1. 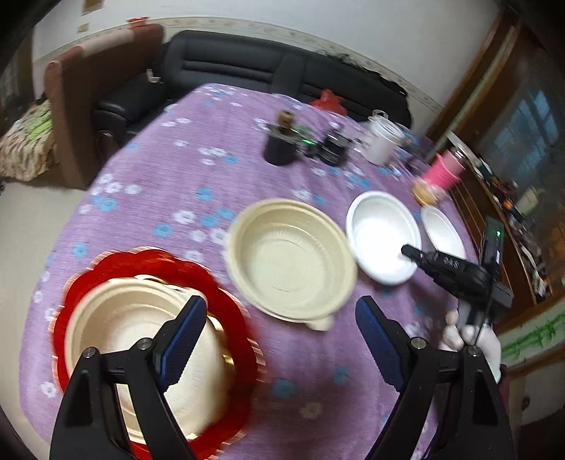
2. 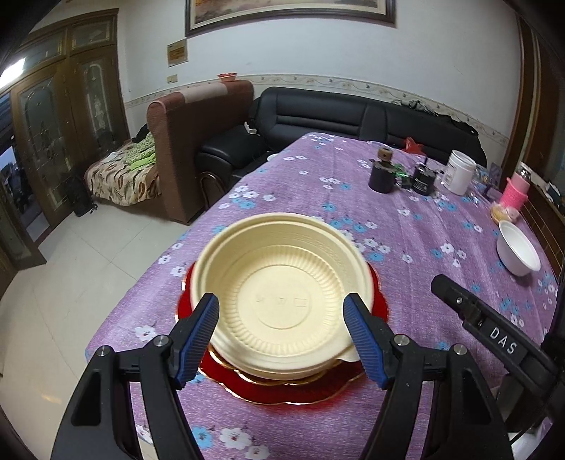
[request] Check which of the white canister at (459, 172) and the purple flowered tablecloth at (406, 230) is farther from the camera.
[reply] The white canister
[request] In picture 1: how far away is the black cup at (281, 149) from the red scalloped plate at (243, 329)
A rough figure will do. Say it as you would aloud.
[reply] Two hundred eighty-seven millimetres
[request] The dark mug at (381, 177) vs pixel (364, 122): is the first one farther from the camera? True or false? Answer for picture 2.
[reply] False
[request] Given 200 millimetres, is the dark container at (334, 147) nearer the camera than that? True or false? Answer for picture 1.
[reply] False
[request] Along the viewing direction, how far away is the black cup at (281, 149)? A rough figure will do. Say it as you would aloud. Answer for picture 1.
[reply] Three hundred forty-four millimetres
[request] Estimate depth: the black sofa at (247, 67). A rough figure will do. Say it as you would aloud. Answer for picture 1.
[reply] One thousand thirty millimetres
